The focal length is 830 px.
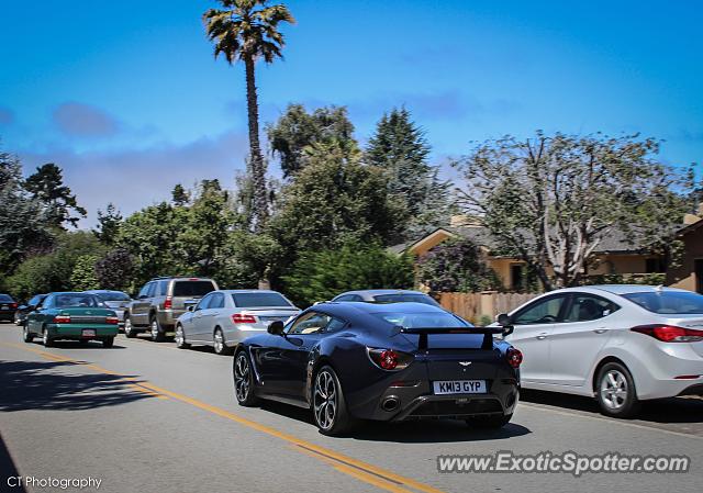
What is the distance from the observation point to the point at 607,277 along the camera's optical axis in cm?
2508

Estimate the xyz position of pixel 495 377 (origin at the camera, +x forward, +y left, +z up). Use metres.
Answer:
(8.46, -1.47, -1.33)

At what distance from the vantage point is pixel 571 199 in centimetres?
2295

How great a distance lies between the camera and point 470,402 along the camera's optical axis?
8.29m

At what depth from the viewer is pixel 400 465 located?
24.3 ft

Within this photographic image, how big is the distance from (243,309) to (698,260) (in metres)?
16.5

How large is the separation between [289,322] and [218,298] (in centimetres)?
1050

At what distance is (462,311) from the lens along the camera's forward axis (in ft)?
81.9

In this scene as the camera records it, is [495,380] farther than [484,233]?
No

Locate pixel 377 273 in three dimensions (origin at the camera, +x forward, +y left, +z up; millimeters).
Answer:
(25406, -787, -837)

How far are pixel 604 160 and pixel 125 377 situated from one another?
558 inches

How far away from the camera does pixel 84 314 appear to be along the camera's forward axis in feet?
73.9

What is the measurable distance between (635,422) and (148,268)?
2978 cm

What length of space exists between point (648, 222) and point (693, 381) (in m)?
14.9

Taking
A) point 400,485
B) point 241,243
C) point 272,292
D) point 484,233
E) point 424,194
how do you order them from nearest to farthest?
point 400,485
point 272,292
point 484,233
point 241,243
point 424,194

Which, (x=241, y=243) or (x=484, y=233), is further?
(x=241, y=243)

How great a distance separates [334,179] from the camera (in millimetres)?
34438

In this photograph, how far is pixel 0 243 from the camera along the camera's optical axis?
52312mm

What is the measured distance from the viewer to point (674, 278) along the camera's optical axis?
28.4 m

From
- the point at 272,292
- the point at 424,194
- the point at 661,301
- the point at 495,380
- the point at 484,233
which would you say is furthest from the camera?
the point at 424,194

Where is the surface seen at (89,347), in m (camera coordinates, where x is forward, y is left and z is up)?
(23.02, 7.24, -2.79)

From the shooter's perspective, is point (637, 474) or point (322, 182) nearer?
point (637, 474)

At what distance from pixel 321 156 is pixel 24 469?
2892 cm
